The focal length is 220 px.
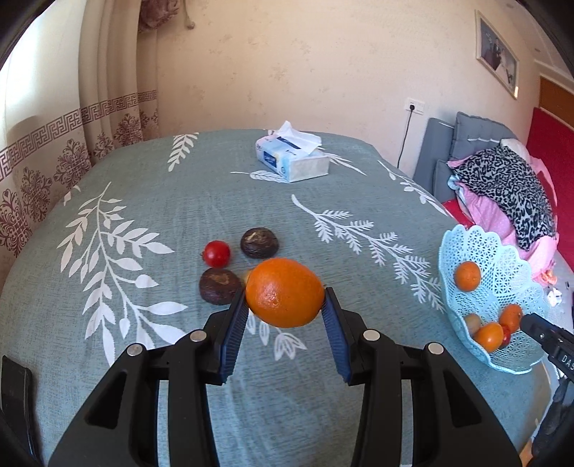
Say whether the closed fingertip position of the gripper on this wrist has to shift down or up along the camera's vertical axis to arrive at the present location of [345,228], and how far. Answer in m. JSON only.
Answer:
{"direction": "up", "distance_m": 0.047}

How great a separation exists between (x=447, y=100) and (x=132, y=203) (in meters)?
1.915

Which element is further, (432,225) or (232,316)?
(432,225)

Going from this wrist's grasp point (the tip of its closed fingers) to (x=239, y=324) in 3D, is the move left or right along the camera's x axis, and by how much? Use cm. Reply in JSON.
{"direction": "left", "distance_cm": 2.1}

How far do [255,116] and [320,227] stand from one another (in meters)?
0.961

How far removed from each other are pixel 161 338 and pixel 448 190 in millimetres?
1647

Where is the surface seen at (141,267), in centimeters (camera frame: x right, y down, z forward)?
(-16.1, 3.3, 21.1)

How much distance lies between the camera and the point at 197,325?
17.5 cm

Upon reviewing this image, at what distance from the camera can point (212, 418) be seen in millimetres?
113

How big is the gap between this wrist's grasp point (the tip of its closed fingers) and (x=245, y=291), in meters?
0.028

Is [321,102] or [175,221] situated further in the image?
[321,102]

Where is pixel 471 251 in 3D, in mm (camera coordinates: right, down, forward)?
(267, 20, 232)

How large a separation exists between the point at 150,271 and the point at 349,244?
0.786ft

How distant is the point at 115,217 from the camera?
0.262 m

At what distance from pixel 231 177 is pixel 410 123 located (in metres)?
1.411

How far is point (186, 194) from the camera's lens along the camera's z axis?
0.319m

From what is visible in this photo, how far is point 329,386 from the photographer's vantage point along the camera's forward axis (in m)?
0.142

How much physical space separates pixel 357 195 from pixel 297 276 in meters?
0.298

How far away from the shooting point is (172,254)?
0.231 metres

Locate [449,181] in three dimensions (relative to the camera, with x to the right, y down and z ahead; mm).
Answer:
(1111, -374, 1152)

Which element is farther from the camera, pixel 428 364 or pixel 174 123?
pixel 174 123

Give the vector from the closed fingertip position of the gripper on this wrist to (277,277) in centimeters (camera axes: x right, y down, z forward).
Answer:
(-0.3, -1.6, -2.5)

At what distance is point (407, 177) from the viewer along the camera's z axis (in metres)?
0.461

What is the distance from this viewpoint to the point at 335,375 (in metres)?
0.150

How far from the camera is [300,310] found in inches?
4.06

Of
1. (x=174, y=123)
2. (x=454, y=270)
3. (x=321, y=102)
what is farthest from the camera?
(x=321, y=102)

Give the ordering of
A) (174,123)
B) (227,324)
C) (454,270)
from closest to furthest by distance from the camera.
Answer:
(227,324), (454,270), (174,123)
